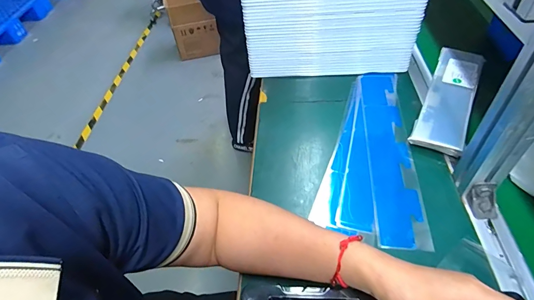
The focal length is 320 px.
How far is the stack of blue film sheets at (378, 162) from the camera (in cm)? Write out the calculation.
Endpoints: (359, 75), (397, 249)
Physical span ≈ 29.6 cm
Apparent span = √((397 − 359)² + (249 − 75)²) = 178 px
Depth = focal length × physical span / apparent span = 320 × 29.6 / 178 = 53.2 cm
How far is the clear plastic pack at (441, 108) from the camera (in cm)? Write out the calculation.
Endpoints: (463, 51), (434, 149)
Physical span ≈ 18.3 cm
Apparent span = √((463 − 434)² + (149 − 51)²) = 102 px
Depth = focal length × physical span / apparent span = 320 × 18.3 / 102 = 57.4 cm
